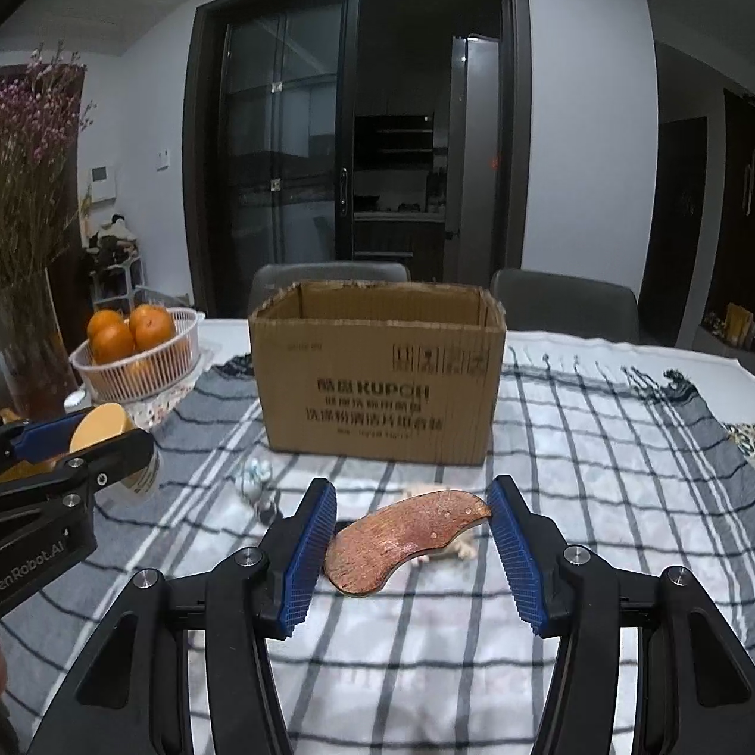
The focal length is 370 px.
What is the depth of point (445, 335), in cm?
29.7
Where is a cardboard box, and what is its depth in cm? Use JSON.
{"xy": [363, 369], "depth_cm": 31.9}
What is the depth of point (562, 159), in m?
1.168
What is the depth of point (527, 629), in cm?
21.5
